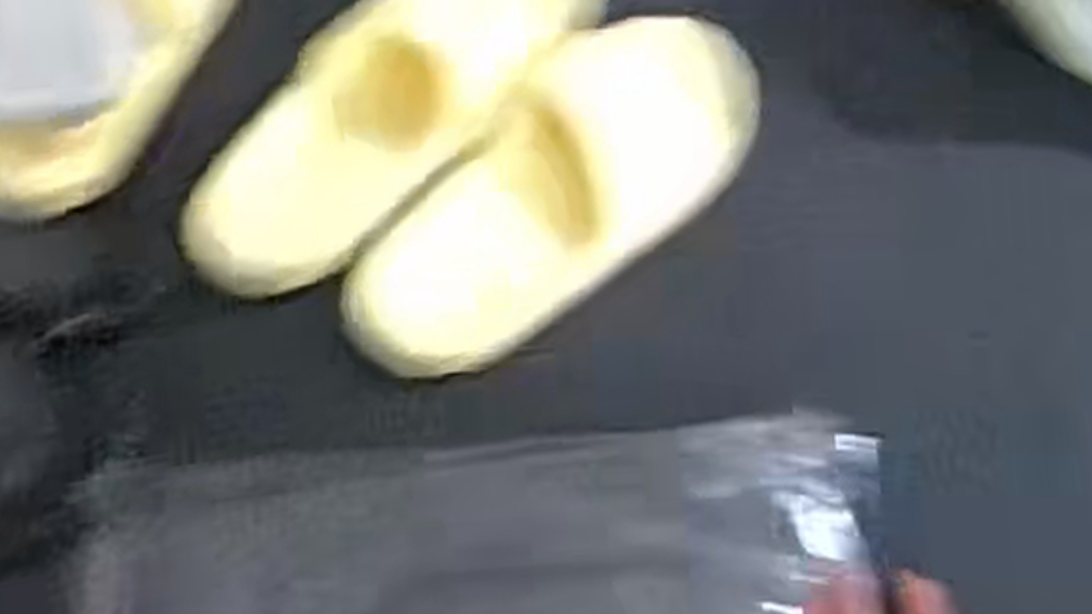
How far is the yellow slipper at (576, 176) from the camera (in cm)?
81.5
